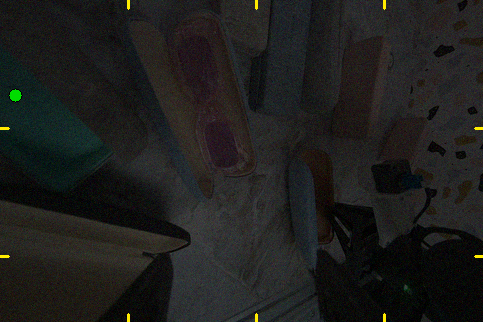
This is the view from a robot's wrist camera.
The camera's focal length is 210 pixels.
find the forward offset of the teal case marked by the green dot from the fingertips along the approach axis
3.4 inches.
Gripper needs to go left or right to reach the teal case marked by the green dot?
Left.
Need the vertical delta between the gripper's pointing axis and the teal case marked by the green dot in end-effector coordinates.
Up 2.0 inches.
